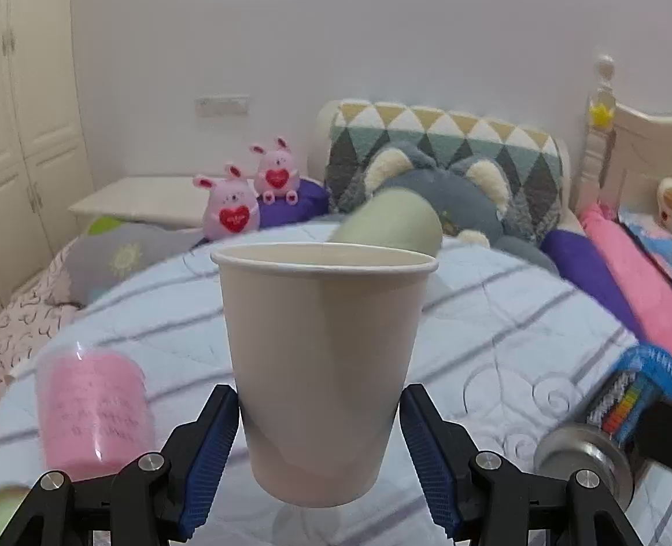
the depth at pixel column 41, row 270? I need it in cm. Just the number.
Answer: 138.3
Pixel column 220, row 517 and pixel column 369, row 404: which is further from the camera?
Answer: pixel column 220, row 517
How far off is pixel column 572, row 438 from whoever took this picture? I need it in cm. Just the number.
Answer: 12.5
What's the distance from my viewpoint to pixel column 510, row 42? I need it in cm. Just the number.
Answer: 81.0
